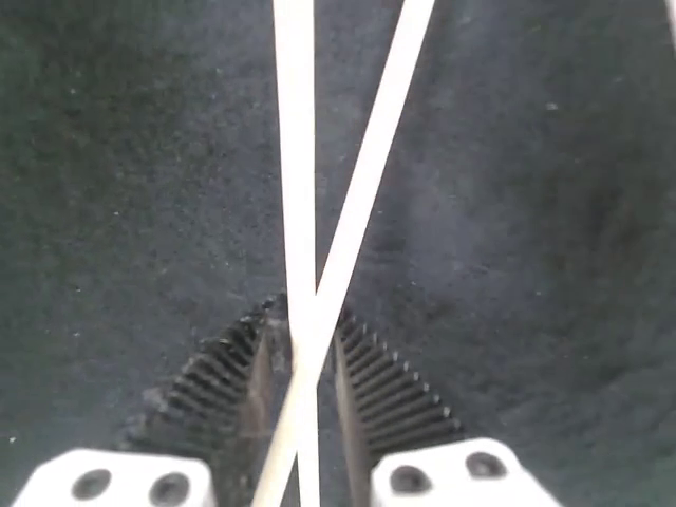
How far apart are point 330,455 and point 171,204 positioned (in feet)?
0.340

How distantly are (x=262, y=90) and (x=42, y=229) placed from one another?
0.076 m

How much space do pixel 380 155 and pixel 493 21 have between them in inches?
1.75

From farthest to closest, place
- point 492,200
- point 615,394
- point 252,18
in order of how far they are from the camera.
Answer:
point 615,394 > point 492,200 > point 252,18

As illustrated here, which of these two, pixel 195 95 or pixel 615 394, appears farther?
pixel 615 394

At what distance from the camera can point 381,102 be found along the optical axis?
5.15 inches

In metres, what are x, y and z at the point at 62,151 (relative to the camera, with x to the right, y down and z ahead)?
(-0.073, -0.026, 0.131)

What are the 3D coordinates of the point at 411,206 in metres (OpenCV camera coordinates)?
(0.024, -0.012, 0.142)

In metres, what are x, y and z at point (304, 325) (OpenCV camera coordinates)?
(-0.007, 0.020, 0.123)

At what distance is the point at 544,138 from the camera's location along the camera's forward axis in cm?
13.7

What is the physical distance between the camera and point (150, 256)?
5.65 inches

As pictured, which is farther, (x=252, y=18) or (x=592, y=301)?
(x=592, y=301)

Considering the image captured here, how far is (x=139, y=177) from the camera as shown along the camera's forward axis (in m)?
0.134

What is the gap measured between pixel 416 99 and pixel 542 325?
0.087 m

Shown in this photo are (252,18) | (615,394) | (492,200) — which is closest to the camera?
(252,18)

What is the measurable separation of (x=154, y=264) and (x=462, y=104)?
100mm

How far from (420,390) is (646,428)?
0.137m

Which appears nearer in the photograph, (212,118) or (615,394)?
(212,118)

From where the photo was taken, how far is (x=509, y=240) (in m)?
0.148

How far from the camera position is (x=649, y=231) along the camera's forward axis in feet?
0.490

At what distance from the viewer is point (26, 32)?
12.0cm

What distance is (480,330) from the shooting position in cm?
16.0

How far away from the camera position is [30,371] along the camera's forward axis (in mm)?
157
